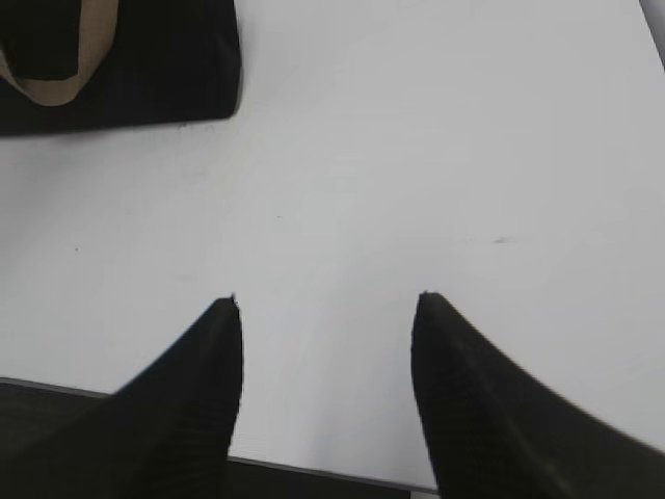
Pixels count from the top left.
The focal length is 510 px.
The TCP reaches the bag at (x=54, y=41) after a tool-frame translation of 20 centimetres left, 4 centimetres up and 31 centimetres forward.
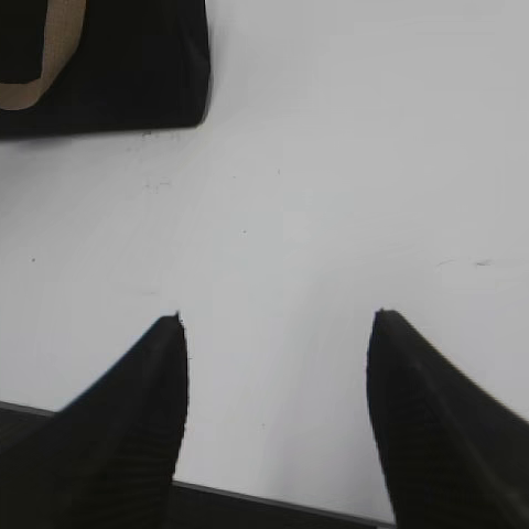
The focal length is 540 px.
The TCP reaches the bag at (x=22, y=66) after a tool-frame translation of 18 centimetres left, 3 centimetres up and 32 centimetres forward.
